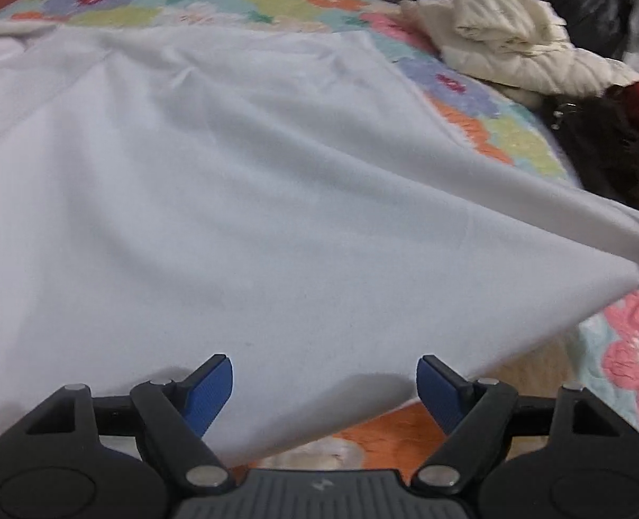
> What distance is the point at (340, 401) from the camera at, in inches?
I'd estimate 6.5 inches.
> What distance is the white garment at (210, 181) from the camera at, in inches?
I'd estimate 9.5 inches.
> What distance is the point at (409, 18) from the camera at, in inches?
I'd estimate 25.0 inches.
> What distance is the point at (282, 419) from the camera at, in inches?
I'd estimate 6.2 inches.
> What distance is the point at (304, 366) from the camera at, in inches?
I'd estimate 6.8 inches.
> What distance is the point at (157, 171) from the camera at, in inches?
I'd estimate 9.4 inches.
